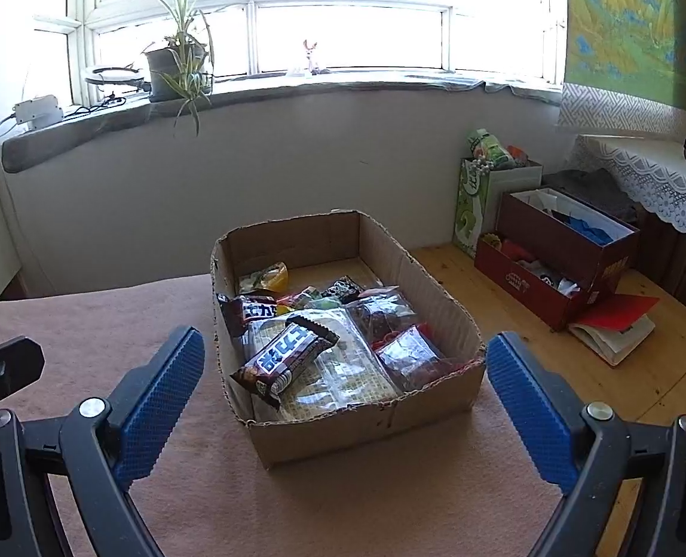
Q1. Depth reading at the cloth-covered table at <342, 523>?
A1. approximately 19.1 cm

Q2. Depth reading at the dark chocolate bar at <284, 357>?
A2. approximately 23.0 cm

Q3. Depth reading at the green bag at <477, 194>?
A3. approximately 84.3 cm

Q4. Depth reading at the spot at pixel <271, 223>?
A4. approximately 40.1 cm

